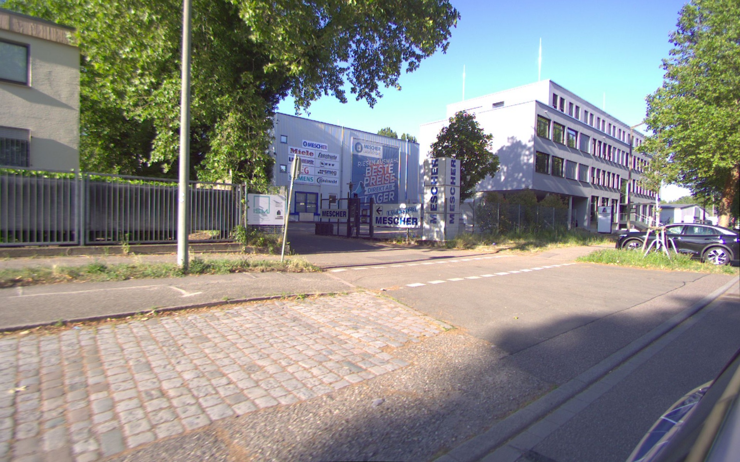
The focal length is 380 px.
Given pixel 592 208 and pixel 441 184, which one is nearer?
pixel 441 184

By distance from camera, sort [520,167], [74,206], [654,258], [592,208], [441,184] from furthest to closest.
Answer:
1. [592,208]
2. [520,167]
3. [441,184]
4. [654,258]
5. [74,206]

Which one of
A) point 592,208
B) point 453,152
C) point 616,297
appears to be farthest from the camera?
point 592,208

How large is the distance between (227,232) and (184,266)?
17.2 feet

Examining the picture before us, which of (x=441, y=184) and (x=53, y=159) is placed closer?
(x=53, y=159)

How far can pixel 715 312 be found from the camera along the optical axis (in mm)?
6946

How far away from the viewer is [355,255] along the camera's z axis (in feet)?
44.8

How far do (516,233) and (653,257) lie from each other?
896cm

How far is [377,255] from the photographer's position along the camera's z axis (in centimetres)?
1382

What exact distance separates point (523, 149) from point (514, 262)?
2646cm

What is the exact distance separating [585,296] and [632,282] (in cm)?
328

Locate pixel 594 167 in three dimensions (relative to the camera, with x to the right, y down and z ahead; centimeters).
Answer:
(2699, -672, 4502)

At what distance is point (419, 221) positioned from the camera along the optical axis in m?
20.5

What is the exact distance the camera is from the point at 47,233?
9.95m

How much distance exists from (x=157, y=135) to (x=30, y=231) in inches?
549

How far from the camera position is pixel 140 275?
7.17 meters

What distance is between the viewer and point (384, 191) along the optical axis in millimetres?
54064

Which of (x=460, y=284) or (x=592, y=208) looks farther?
(x=592, y=208)

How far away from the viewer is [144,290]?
19.8 feet

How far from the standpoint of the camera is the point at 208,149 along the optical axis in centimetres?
1701

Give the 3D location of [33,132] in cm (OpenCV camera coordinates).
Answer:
(-1118, -305, 1290)

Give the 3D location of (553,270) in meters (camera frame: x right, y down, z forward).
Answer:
(5.64, 1.25, 11.46)

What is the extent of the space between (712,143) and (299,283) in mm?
25542
